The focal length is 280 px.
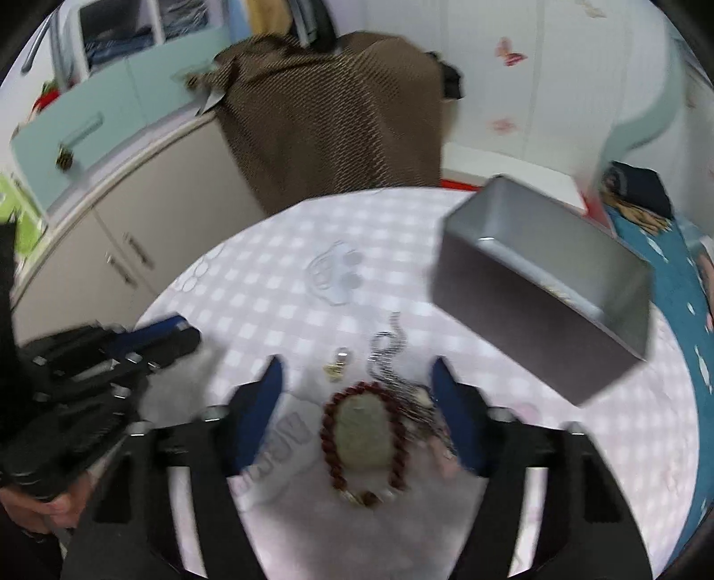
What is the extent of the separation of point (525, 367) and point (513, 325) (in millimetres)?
37

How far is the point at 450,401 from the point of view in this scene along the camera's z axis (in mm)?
91

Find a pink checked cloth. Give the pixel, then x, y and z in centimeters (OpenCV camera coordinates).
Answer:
(285, 267), at (-6.1, -1.9, 23.1)

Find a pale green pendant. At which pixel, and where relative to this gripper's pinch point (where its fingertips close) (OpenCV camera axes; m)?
(362, 435), offset (0.002, 0.042, 0.006)

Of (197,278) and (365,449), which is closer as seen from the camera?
(365,449)

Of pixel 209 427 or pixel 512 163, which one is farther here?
pixel 512 163

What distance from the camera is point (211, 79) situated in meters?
0.502

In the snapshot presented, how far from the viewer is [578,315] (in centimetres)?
9.9

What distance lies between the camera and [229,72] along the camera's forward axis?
1.684ft

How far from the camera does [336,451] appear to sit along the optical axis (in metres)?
0.132

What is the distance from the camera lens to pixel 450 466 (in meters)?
0.121

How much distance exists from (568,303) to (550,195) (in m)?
0.988

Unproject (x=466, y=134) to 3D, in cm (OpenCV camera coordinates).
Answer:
(49.4, -70.8, 103.1)

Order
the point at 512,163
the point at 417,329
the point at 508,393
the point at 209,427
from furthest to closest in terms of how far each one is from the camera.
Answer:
1. the point at 512,163
2. the point at 417,329
3. the point at 508,393
4. the point at 209,427

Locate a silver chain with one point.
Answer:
[388, 352]

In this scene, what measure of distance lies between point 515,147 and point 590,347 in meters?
1.237

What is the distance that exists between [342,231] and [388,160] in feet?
1.242

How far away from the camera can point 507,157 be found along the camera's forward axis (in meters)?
0.988

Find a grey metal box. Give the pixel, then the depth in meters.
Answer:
[549,285], 0.109 meters

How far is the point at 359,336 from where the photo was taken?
183mm

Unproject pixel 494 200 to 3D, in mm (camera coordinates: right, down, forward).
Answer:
(89, -58, 156)
